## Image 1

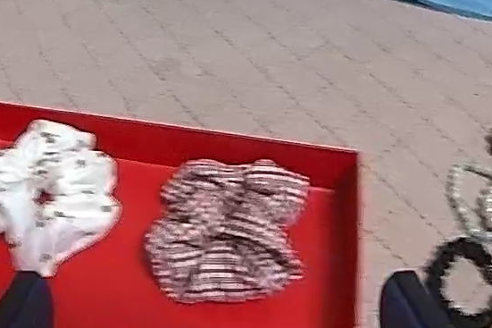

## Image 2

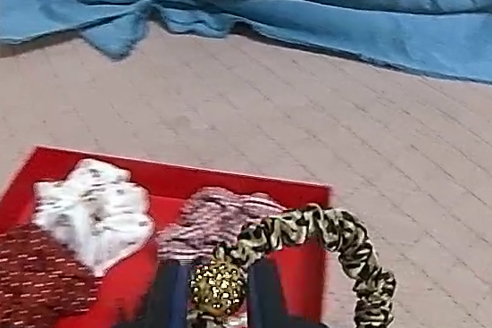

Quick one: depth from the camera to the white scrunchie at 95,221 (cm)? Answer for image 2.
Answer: 38.0cm.
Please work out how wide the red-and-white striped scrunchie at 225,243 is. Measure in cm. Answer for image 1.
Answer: 7.0cm.
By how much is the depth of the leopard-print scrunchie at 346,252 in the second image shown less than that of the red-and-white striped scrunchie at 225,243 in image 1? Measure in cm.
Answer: 13.1cm.
